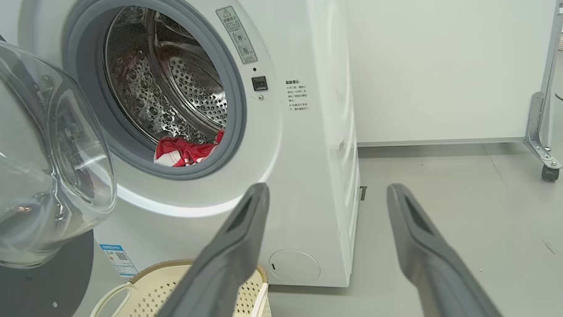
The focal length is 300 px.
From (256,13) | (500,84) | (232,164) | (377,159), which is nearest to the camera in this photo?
(256,13)

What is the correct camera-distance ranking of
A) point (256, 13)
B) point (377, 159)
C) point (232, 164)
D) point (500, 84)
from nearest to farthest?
point (256, 13) < point (232, 164) < point (500, 84) < point (377, 159)

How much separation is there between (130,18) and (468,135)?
99.0 cm

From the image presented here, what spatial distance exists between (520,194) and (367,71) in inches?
22.93

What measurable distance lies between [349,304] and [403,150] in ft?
2.461

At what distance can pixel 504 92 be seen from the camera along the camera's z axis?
2.842 ft

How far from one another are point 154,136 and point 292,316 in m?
0.468

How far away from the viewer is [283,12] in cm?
39.5

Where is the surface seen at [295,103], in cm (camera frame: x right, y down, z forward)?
(2.0, -8.1, 44.6)

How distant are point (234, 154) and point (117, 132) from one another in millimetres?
239

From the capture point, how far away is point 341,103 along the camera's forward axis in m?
0.622

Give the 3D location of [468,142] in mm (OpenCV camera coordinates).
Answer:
(639, -60, 973)

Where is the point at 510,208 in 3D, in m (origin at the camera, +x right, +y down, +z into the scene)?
(0.618, 0.133, 0.737)

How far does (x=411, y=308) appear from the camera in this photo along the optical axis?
1.800ft

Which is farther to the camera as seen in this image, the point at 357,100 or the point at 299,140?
the point at 357,100

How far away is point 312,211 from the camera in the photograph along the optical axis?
0.527 metres

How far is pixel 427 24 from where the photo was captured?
841 millimetres

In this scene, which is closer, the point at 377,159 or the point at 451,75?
the point at 451,75

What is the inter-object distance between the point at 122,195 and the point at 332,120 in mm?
441

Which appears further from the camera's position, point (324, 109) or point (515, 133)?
point (515, 133)

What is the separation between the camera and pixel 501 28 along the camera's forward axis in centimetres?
79.3

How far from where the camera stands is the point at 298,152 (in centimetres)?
48.0

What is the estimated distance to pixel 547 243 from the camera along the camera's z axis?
0.607m
